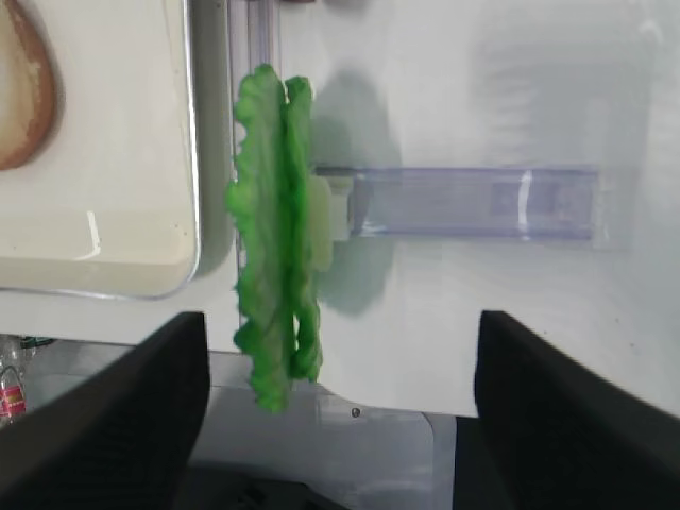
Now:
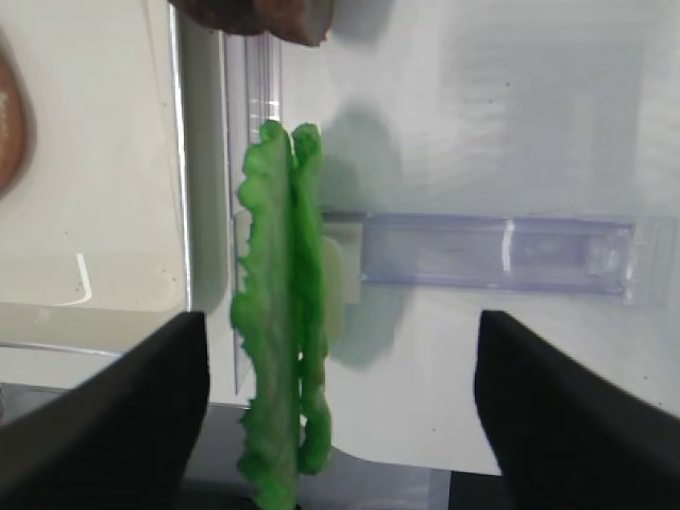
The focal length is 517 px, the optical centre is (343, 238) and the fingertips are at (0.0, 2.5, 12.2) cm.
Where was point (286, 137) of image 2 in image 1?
[279, 81]
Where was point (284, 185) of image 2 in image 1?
[274, 111]
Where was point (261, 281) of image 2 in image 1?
[251, 174]
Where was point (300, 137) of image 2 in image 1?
[291, 83]
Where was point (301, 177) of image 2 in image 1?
[290, 109]
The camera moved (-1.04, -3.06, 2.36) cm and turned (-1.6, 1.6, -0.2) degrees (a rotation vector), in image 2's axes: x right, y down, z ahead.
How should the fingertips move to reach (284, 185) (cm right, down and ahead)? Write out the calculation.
Match in image 1: (274, 111)
Lens distortion: small
Corrected for the turn = (274, 111) rotated by (1.6, -1.6, 0.2) degrees = (259, 95)
Shift in y = 95 − 185 = -90 px
Pixels from centre = 95 − 238 = -143 px
Depth = (focal length × move down − pixels from centre × move ahead) / shift = (517 × (-3.06) − (-143) × 2.36) / (-90) = (-1582.02 − (-337.48)) / (-90) = -1244.54 / (-90) = 13.8 cm
Right of the camera = (x − centre x) × depth / focal length = (284 − 343) × 13.8 / 517 = -1.6 cm
Down from the camera = (y − centre y) × depth / focal length = (185 − 238) × 13.8 / 517 = -1.4 cm
Offset = (right, down, depth) − fingertips = (-1.6, -1.4, 13.8) − (0.0, 2.5, 12.2) = (-1.6, -3.9, 1.6) cm
Between the fingers? no
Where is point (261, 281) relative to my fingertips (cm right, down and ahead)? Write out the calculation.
Match in image 1: (251, 174)
Lens distortion: small
Corrected for the turn = (251, 174) rotated by (1.6, -1.6, 0.2) degrees = (236, 159)
Shift in y = 159 − 281 = -122 px
Pixels from centre = 159 − 238 = -79 px
Depth = (focal length × move down − pixels from centre × move ahead) / shift = (517 × (-3.06) − (-79) × 2.36) / (-122) = (-1582.02 − (-186.44)) / (-122) = -1395.58 / (-122) = 11.4 cm
Right of the camera = (x − centre x) × depth / focal length = (261 − 343) × 11.4 / 517 = -1.8 cm
Down from the camera = (y − centre y) × depth / focal length = (281 − 238) × 11.4 / 517 = 0.9 cm
Offset = (right, down, depth) − fingertips = (-1.8, 0.9, 11.4) − (0.0, 2.5, 12.2) = (-1.8, -1.6, -0.8) cm
Between the fingers? maybe
